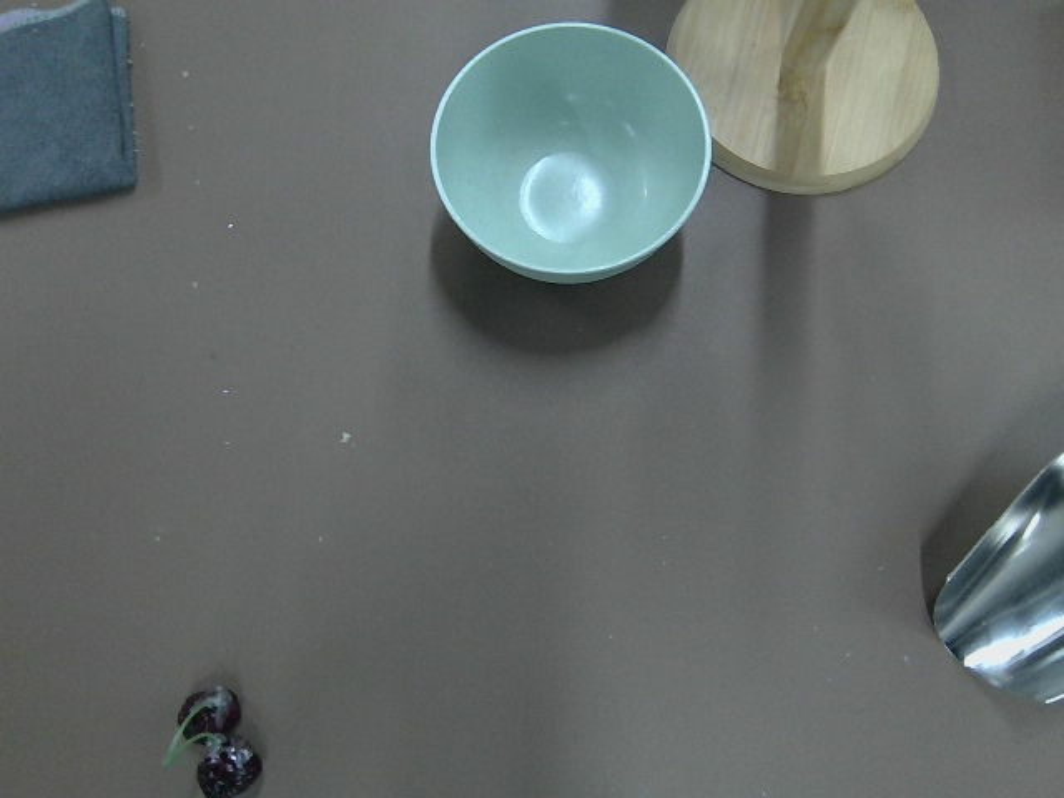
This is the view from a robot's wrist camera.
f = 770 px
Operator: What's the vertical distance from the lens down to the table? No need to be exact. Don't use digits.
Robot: thirty-nine centimetres
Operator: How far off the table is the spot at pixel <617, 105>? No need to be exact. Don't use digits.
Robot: three centimetres
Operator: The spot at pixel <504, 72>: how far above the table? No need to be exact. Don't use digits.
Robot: five centimetres
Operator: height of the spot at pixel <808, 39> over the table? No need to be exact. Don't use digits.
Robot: four centimetres
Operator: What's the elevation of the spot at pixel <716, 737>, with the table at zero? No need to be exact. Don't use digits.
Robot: zero centimetres
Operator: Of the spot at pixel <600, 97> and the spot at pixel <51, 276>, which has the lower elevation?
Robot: the spot at pixel <51, 276>
